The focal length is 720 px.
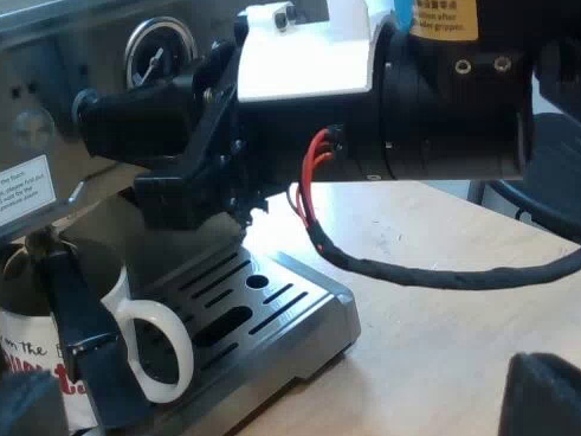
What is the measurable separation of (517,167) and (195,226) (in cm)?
11.4

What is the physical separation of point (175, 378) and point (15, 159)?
0.746 feet

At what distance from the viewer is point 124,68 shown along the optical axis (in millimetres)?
338

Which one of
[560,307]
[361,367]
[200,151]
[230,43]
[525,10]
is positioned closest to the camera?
[525,10]

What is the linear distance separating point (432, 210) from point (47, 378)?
0.694 metres

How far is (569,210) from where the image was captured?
43.68 inches

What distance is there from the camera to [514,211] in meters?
1.256

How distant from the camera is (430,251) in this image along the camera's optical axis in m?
0.711

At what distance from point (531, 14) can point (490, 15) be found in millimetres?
12

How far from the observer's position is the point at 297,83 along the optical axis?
0.260 metres

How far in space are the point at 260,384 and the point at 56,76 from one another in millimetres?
276

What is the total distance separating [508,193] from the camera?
3.837ft

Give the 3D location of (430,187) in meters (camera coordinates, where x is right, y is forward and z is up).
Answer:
(0.156, 0.814, 0.034)

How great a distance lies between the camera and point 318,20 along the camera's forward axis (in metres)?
0.432

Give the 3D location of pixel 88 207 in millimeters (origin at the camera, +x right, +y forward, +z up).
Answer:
(-102, 360, 5)

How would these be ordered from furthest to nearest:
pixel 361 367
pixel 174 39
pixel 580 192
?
pixel 580 192, pixel 361 367, pixel 174 39

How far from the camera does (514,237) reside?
73.4 centimetres

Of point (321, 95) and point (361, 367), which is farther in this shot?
point (361, 367)

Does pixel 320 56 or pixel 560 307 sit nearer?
pixel 320 56

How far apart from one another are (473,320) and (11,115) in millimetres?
446

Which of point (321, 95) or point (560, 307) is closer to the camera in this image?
point (321, 95)

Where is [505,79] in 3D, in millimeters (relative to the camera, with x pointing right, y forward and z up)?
(70, 239, 45)

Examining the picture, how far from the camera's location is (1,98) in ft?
0.966
